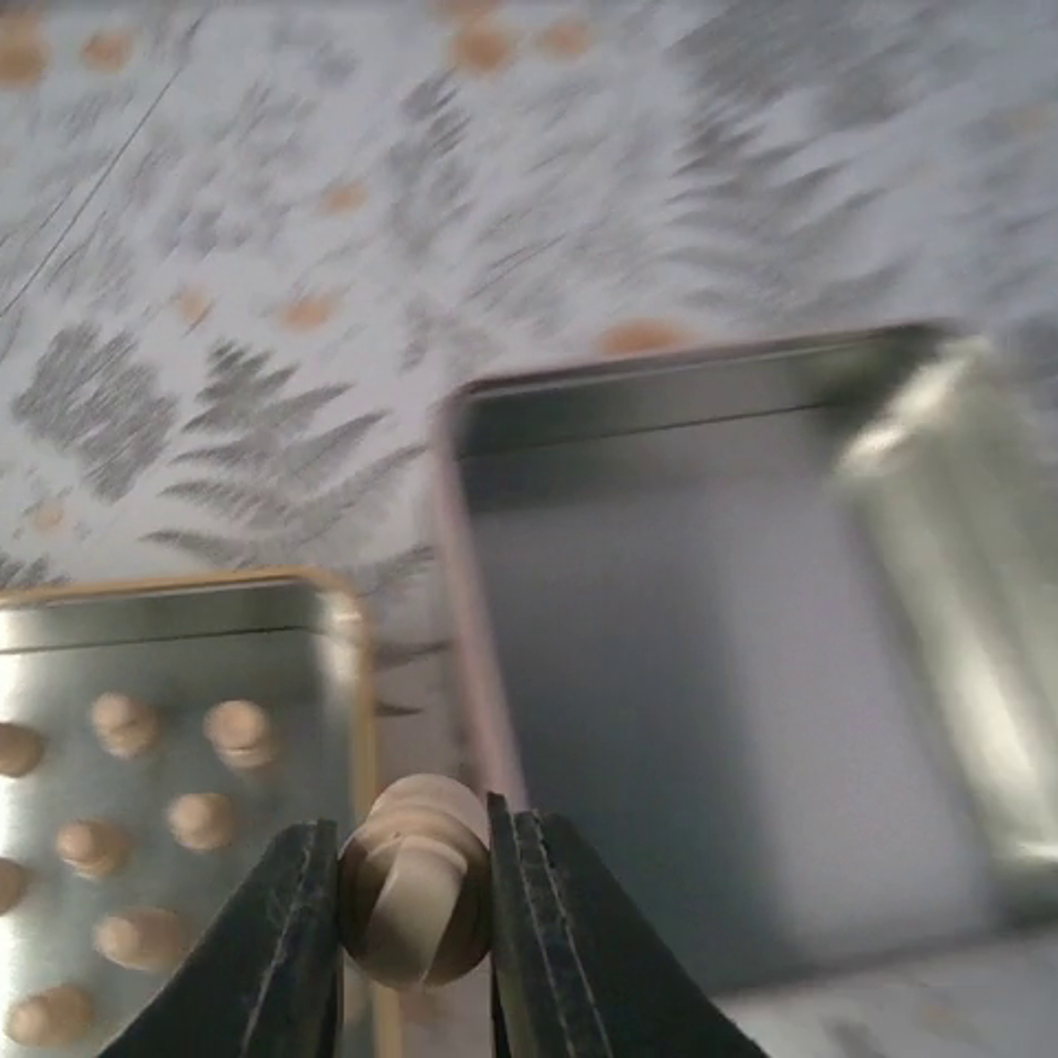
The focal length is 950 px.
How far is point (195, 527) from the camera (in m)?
0.326
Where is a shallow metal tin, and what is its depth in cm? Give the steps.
Pixel: (801, 673)
Edge pixels: (748, 347), (881, 954)
Span in the image = sqrt((881 - 748)**2 + (954 - 347)**2) = 621 px
Actual span ~ 19.0 cm
Depth = focal length * actual span / span in the image = 950 * 19.0 / 621 = 29.1 cm
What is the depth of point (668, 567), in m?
0.326
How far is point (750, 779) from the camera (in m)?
0.299
